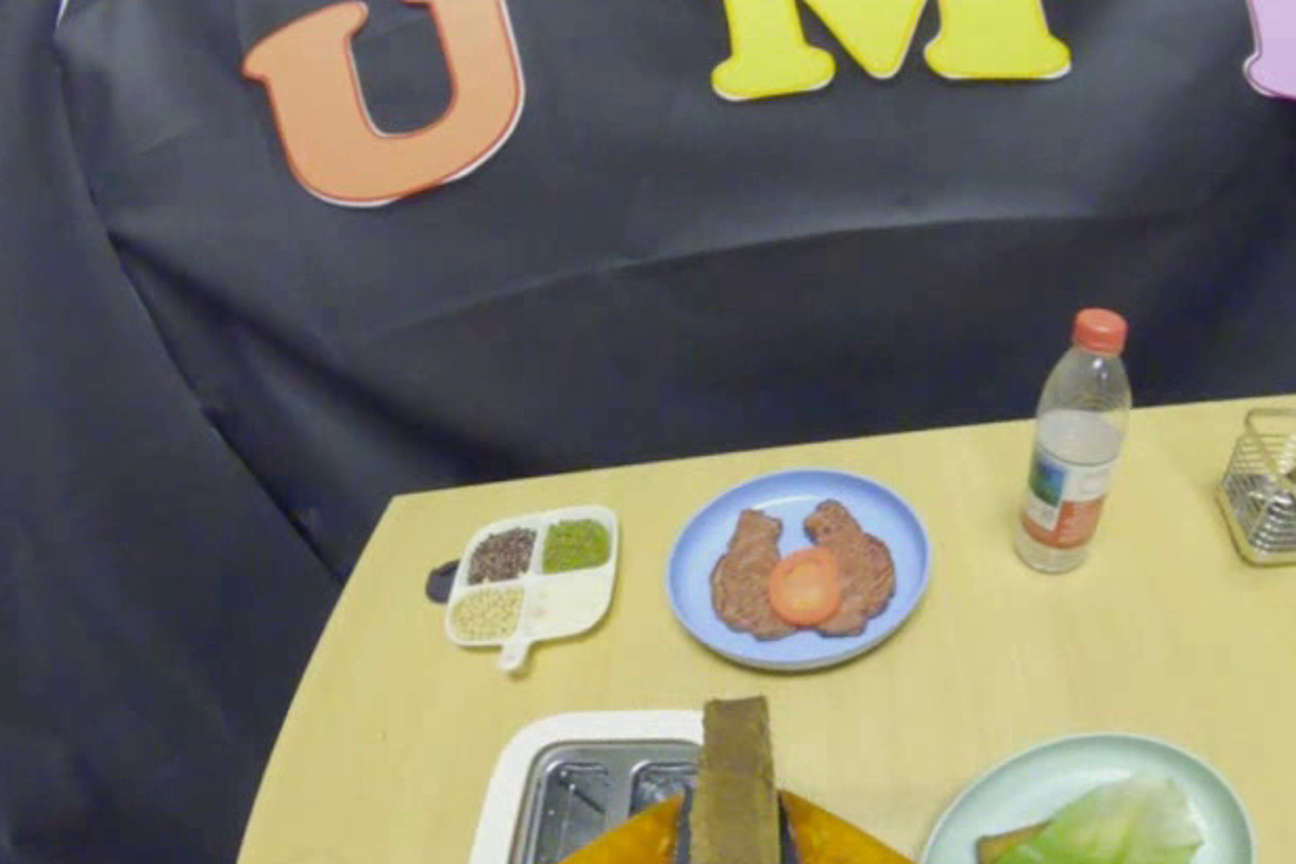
need width of the plate @ [785, 495]
A rough figure will do.
Answer:
20 centimeters
